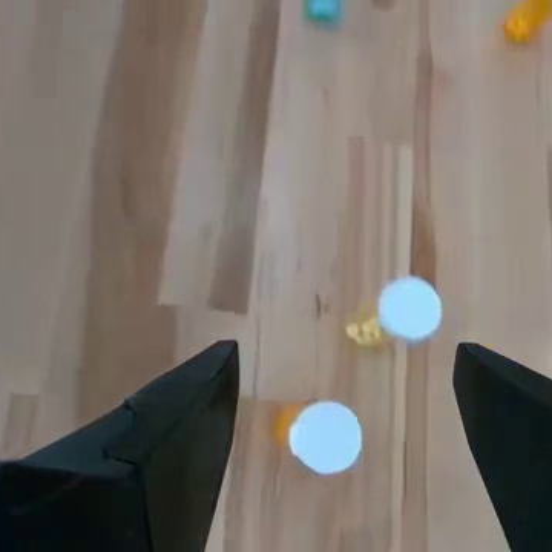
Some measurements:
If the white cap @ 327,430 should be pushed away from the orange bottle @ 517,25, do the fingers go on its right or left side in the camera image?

right

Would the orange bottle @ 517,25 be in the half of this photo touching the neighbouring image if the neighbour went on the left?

no

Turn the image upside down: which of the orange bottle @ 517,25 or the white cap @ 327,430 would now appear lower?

the orange bottle

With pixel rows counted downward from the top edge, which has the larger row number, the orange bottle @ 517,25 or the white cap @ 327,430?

the white cap

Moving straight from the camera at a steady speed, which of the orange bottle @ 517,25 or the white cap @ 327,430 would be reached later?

the orange bottle

